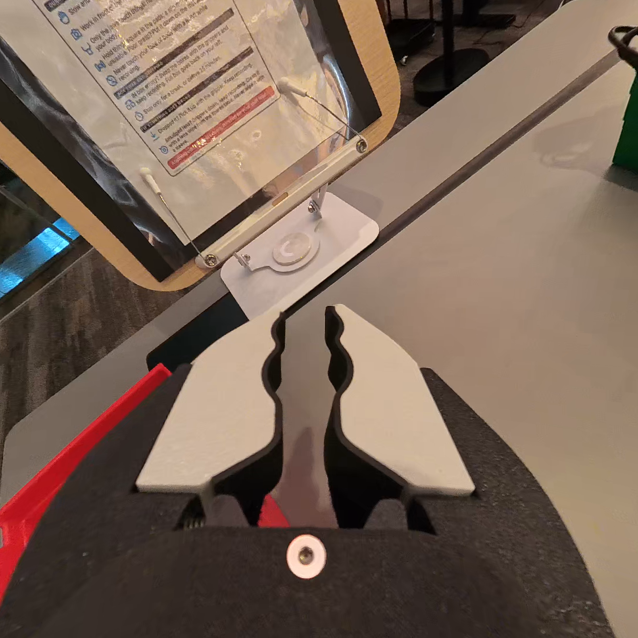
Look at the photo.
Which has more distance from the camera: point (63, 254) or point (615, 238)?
point (63, 254)
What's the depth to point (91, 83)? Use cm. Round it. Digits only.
25
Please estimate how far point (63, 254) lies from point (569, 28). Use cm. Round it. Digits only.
319
